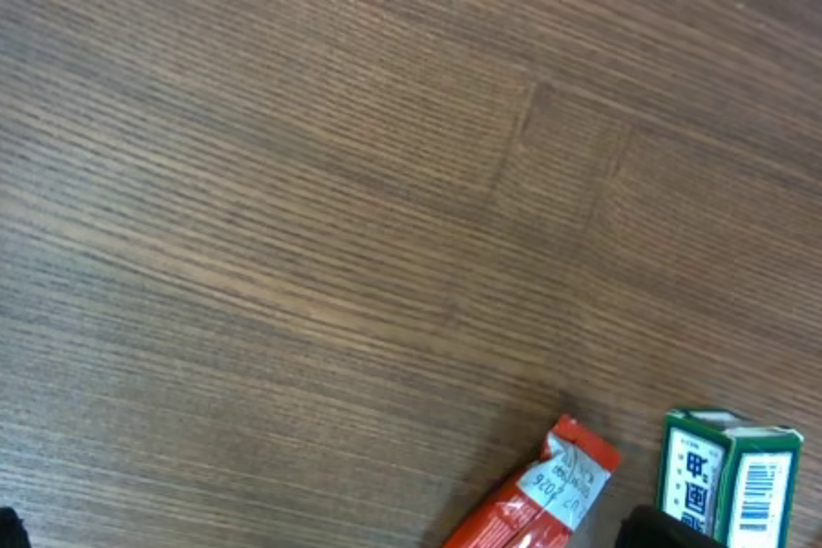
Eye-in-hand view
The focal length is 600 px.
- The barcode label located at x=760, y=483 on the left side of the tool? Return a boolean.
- False
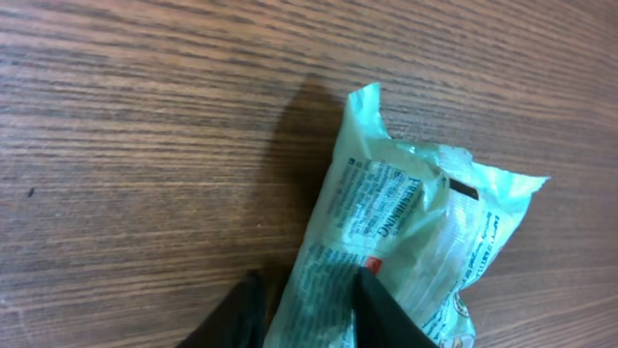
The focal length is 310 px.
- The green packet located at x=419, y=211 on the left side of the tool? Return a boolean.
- False
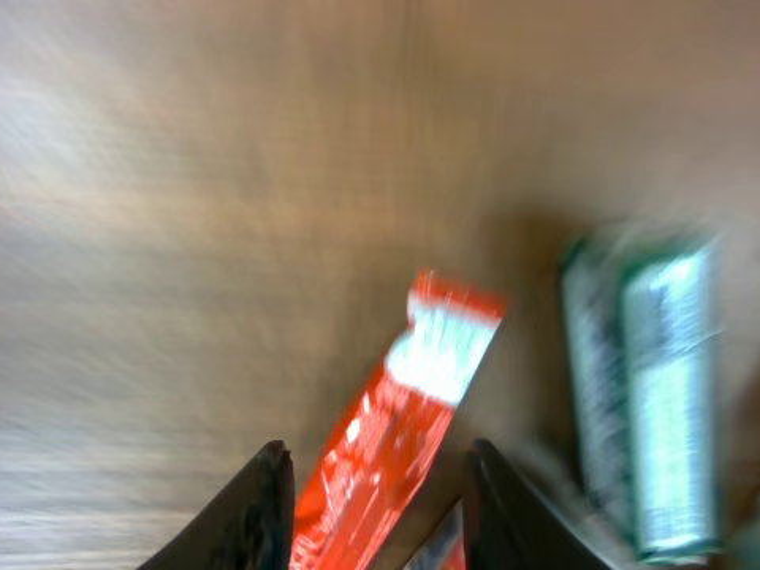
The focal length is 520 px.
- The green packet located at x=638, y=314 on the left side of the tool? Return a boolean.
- False
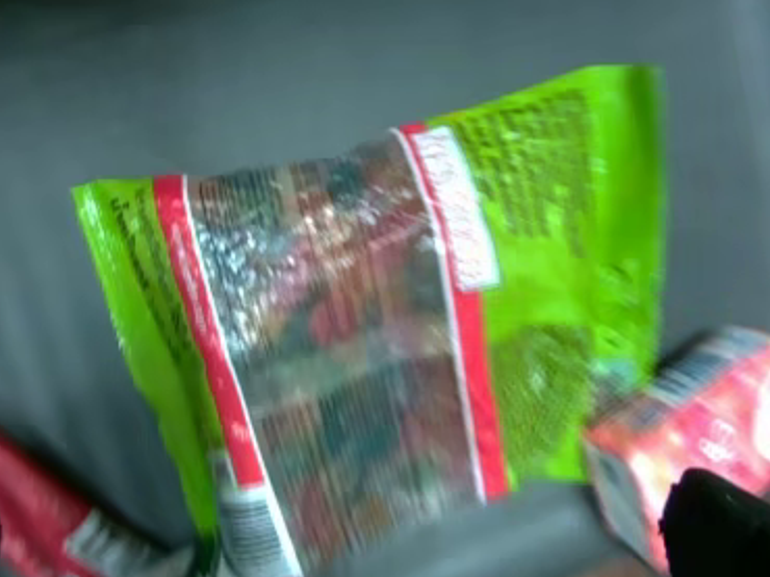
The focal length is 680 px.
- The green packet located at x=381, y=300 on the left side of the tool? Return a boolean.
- False
